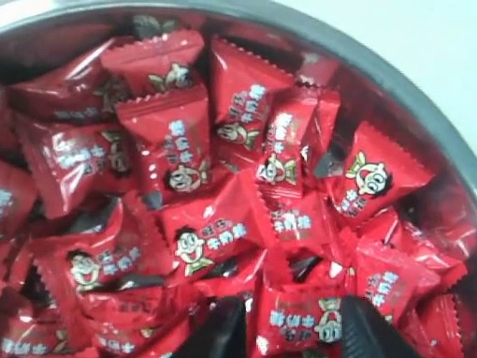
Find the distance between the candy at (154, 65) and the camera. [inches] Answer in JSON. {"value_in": 5.5}
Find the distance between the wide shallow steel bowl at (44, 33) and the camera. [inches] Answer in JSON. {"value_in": 5.3}
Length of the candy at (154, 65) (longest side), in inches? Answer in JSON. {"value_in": 1.0}
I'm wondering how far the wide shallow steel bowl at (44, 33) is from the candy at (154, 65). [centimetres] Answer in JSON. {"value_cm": 3.2}
